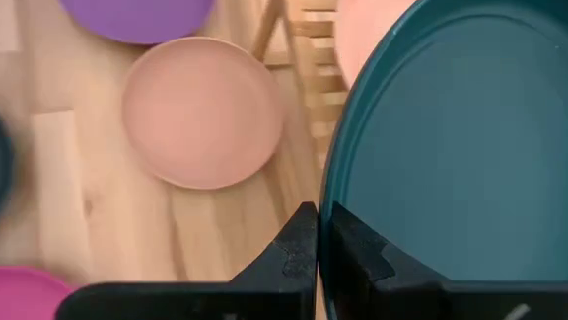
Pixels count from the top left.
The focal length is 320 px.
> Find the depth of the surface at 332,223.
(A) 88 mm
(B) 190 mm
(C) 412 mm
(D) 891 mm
(A) 88 mm
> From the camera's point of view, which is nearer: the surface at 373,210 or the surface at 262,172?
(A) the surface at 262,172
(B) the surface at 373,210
(B) the surface at 373,210
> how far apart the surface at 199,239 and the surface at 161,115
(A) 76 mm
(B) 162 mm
(B) 162 mm
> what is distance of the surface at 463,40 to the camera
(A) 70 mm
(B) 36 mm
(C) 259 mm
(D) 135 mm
(D) 135 mm
